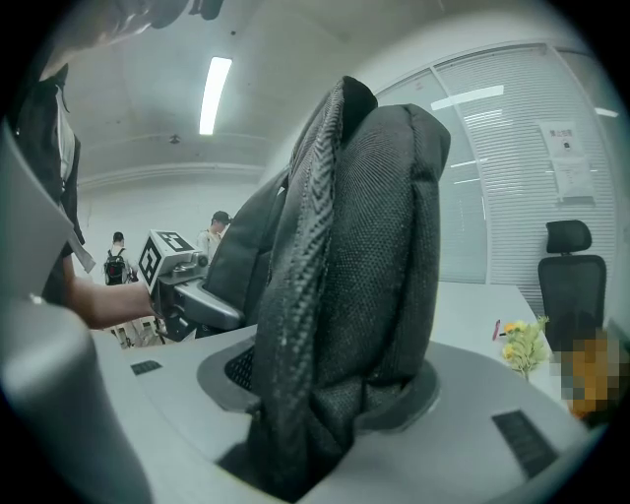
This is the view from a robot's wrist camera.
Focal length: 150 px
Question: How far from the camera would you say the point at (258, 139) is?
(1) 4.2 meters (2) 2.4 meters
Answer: (2) 2.4 meters

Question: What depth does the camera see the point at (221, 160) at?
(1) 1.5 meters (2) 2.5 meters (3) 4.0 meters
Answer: (2) 2.5 meters

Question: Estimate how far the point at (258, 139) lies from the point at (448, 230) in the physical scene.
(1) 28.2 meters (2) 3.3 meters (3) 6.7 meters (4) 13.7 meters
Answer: (2) 3.3 meters

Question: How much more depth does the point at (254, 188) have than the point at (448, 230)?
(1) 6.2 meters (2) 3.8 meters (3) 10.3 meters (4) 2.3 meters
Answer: (4) 2.3 meters

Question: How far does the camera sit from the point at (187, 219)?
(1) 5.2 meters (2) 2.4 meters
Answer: (2) 2.4 meters

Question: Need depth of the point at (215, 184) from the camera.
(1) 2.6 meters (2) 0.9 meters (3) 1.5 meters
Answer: (1) 2.6 meters

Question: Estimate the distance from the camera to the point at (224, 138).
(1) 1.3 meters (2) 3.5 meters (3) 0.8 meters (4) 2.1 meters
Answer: (4) 2.1 meters

